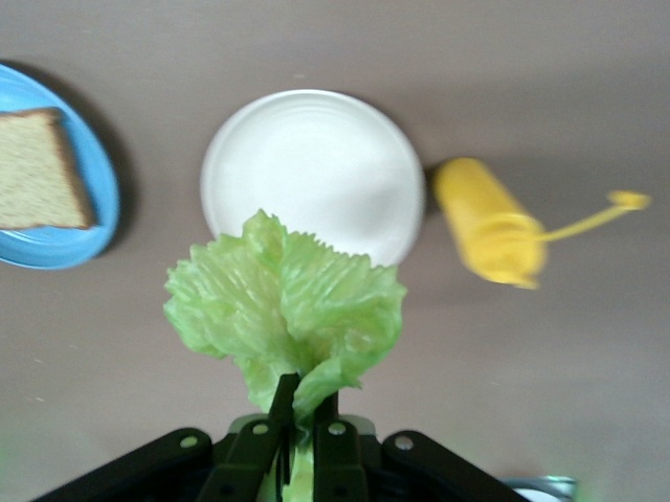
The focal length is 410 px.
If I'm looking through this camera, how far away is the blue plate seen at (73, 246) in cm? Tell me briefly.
It's about 41.2 cm away.
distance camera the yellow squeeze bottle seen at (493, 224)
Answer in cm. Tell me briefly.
It's about 24.7 cm away.
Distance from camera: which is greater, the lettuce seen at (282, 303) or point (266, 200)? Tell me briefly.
Farther: point (266, 200)
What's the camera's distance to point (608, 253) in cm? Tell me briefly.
That's 41.2 cm.
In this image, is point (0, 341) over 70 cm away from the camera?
no
